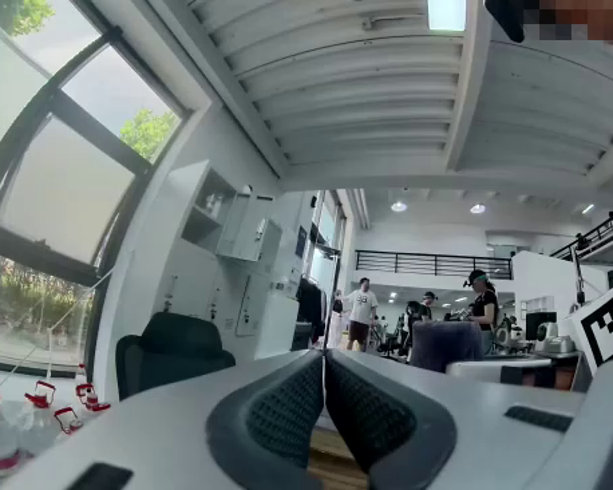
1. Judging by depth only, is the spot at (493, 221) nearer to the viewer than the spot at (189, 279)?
No
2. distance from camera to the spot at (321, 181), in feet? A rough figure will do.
8 ft
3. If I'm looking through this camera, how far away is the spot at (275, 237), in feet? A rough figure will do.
6 ft
